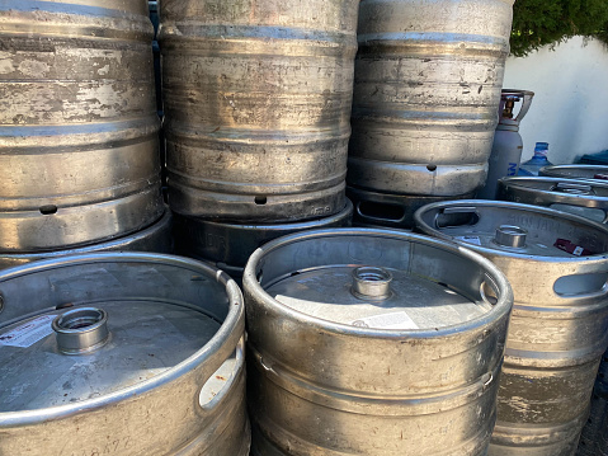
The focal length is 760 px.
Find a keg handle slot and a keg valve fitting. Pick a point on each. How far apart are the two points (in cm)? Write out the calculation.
Keg handle slot: pixel (222, 379), depth ≈ 106.3 cm
Keg valve fitting: pixel (81, 330), depth ≈ 104.2 cm
Gap across the image ≈ 20.3 cm
Depth gap = 106.3 − 104.2 = 2.1 cm
Total distance = √(gap across the image² + depth gap²) = √(20.3² + 2.1²) = 20.4 cm
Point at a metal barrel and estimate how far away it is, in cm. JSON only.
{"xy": [240, 238], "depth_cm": 144.8}
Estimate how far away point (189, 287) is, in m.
1.212
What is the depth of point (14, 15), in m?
1.147
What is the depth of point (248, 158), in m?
1.413
